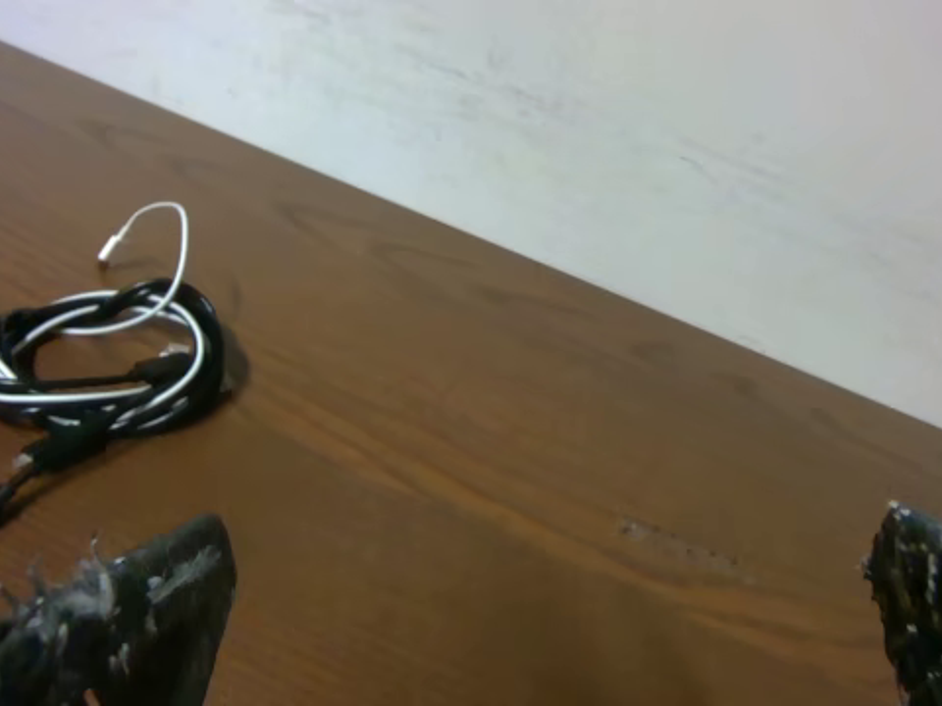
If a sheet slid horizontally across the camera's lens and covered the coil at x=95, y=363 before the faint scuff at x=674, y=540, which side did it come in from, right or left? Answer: left
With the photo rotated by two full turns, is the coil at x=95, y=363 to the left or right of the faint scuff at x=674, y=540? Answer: left
